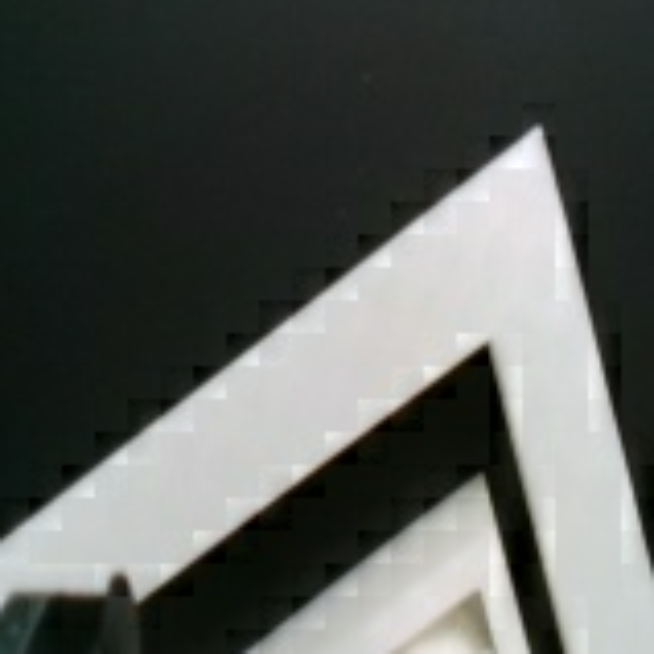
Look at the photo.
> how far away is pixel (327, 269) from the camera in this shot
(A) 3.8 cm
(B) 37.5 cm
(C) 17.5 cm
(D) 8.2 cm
C
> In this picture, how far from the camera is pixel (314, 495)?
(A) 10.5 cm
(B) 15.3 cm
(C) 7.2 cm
B
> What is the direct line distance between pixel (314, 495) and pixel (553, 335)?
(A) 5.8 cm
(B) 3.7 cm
A
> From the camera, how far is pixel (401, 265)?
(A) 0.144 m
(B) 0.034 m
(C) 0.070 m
A
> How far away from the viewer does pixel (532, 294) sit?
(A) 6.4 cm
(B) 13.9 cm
B
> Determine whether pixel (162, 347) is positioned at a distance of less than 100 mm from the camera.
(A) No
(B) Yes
A
